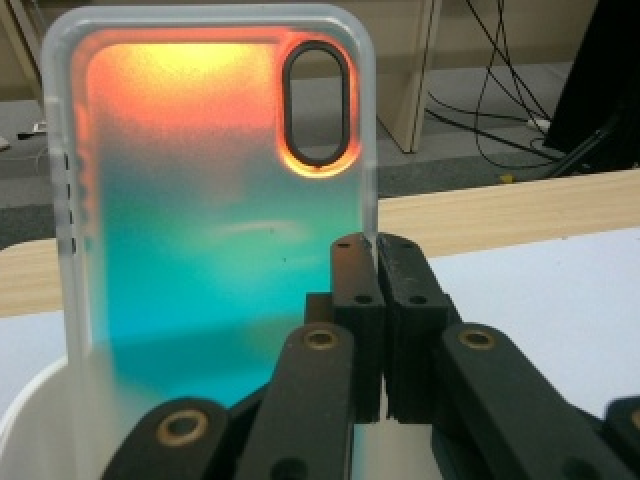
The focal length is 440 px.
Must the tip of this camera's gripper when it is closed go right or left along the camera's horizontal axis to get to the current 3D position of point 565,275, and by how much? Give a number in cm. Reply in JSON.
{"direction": "right", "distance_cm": 14.5}

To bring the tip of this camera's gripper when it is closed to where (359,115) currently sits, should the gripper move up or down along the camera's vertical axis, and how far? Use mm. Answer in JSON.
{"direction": "up", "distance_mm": 46}

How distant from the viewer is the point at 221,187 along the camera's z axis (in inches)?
5.32

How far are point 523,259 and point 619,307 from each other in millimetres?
61

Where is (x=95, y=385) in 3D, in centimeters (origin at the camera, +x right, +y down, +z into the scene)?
(-7.0, 4.5, 13.6)

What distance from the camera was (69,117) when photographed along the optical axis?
0.118 m

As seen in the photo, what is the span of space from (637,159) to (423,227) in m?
1.213

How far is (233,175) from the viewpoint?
135 millimetres

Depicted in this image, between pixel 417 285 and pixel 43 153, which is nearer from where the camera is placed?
pixel 417 285

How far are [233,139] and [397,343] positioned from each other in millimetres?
84

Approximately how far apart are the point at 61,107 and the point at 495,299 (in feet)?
0.770

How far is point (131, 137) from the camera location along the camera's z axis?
0.126 m

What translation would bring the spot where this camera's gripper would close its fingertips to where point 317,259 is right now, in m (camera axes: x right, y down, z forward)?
(-0.015, -0.001, 0.031)

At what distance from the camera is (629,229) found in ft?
1.037

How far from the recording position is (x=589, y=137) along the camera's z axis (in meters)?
1.285

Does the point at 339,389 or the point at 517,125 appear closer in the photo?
the point at 339,389

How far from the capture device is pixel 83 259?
128 mm

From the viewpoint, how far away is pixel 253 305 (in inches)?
5.64

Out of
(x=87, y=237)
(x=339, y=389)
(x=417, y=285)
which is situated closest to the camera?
(x=339, y=389)

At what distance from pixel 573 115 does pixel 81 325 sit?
1508mm

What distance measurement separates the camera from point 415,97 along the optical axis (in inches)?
59.38

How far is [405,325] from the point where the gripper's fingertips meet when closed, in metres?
0.037

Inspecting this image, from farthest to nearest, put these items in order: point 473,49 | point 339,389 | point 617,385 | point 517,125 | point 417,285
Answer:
1. point 517,125
2. point 473,49
3. point 617,385
4. point 417,285
5. point 339,389

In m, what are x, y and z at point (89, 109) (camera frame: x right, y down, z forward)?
(-0.064, -0.036, 0.122)

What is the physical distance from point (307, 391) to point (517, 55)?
1715mm

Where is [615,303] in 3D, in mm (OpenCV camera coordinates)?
(181, 39, 257)

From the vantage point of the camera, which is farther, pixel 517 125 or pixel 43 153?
pixel 517 125
